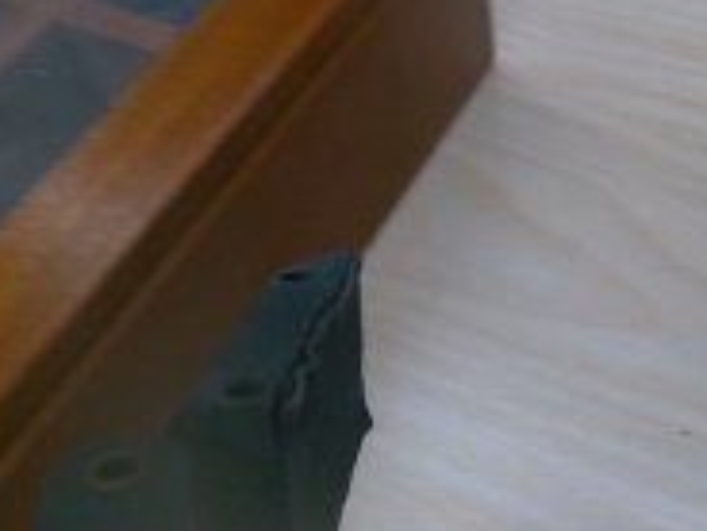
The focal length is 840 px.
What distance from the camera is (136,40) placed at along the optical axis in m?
0.182

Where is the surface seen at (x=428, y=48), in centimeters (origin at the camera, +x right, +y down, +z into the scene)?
(1.8, -5.1, 19.7)

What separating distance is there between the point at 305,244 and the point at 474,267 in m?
0.041

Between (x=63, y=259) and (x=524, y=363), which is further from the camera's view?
(x=524, y=363)

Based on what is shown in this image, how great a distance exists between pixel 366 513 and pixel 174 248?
0.065m

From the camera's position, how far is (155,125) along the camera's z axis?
0.155m

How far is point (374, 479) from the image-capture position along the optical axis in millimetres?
172

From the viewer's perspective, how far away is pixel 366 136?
0.187 metres

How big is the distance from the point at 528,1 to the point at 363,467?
144mm

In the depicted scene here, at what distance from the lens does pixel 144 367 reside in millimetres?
149

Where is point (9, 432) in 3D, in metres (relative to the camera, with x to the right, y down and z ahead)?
(-0.049, 0.024, 0.132)

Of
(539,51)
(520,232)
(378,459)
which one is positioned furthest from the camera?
(539,51)

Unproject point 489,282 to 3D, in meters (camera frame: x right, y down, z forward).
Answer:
(0.032, 0.004, 0.190)

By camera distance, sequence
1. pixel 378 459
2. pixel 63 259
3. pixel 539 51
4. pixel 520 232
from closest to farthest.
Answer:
pixel 63 259
pixel 378 459
pixel 520 232
pixel 539 51

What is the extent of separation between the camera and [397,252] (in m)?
0.201

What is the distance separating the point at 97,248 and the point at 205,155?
0.077ft

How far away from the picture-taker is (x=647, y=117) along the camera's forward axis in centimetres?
20.6

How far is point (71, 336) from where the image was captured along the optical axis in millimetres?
136

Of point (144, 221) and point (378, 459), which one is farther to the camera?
point (378, 459)

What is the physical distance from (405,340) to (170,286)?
2.32 inches

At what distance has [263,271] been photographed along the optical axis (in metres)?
0.170

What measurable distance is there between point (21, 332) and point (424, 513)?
8.0 cm

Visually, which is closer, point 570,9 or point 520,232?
point 520,232
